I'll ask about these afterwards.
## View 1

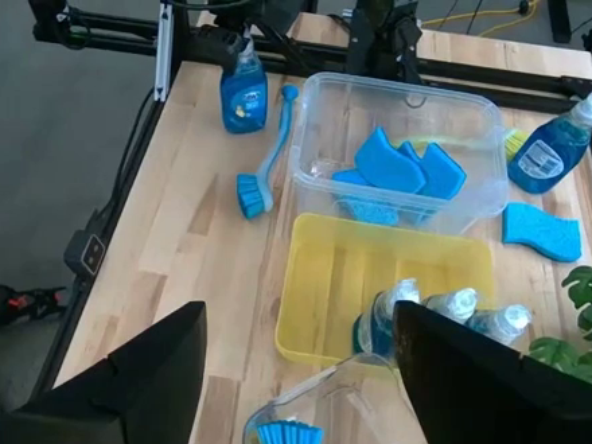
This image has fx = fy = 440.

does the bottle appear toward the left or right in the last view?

right

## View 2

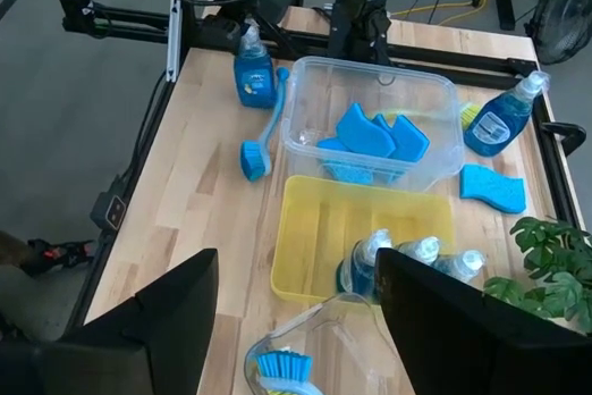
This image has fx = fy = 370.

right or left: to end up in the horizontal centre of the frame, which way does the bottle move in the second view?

left

